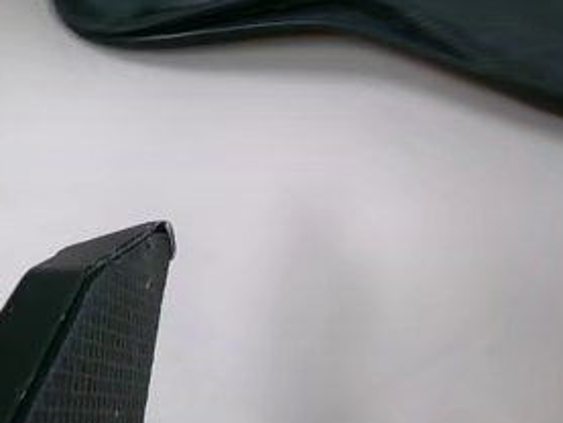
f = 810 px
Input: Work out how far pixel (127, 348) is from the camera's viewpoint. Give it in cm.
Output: 8.8
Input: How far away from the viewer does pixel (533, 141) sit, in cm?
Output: 17.9
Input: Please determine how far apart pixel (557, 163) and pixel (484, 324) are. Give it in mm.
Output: 43
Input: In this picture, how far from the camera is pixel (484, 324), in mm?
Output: 158
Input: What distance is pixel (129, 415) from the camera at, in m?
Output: 0.089
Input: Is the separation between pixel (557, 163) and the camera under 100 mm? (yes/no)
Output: No
